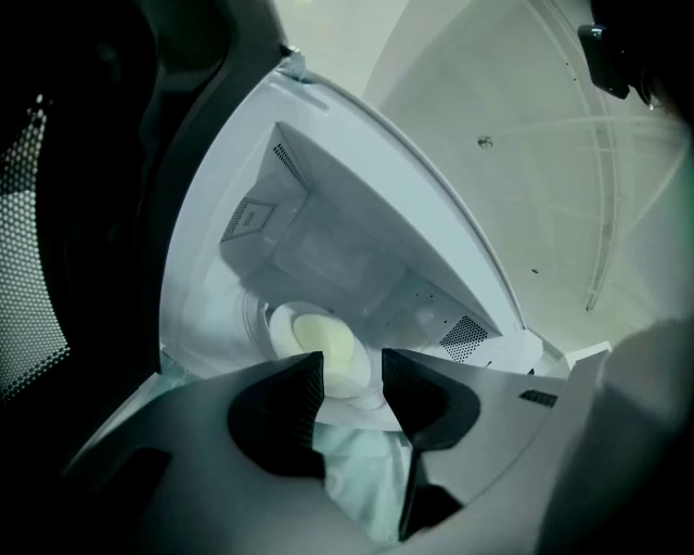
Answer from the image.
Pixel [299, 213] appears at a camera distance of 0.293 meters.
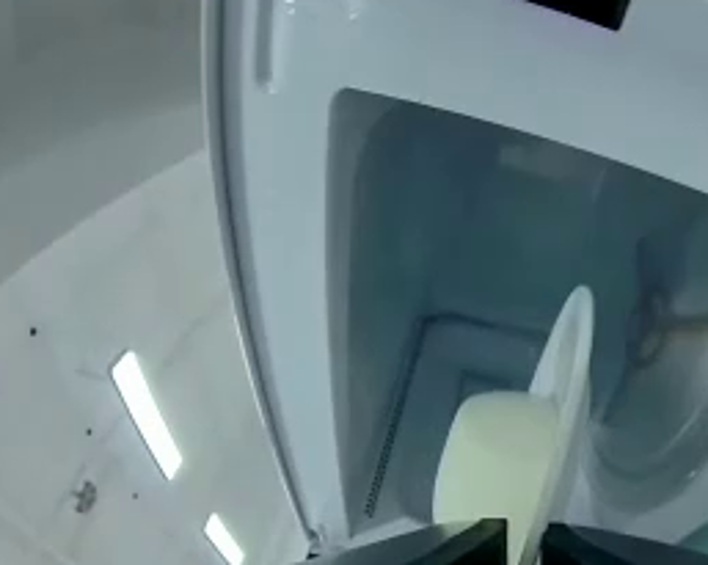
Pixel [486, 6] appears at a camera distance of 0.069 meters.
